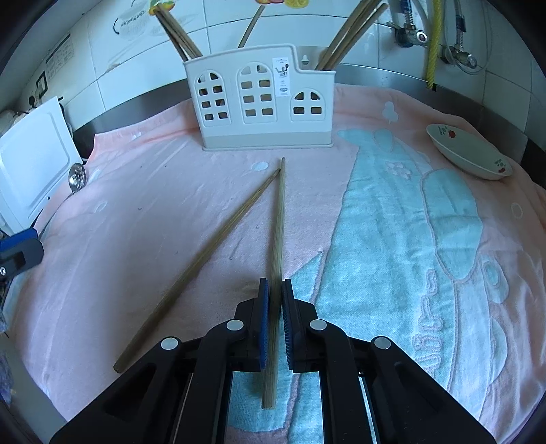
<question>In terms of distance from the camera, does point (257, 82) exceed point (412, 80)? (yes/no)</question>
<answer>No.</answer>
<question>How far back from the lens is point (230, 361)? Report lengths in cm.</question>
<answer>6.4 centimeters.</answer>
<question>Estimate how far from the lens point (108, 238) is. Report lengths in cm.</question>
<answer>17.8 centimeters.</answer>
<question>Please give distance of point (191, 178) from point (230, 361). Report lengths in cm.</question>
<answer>22.0 centimeters.</answer>
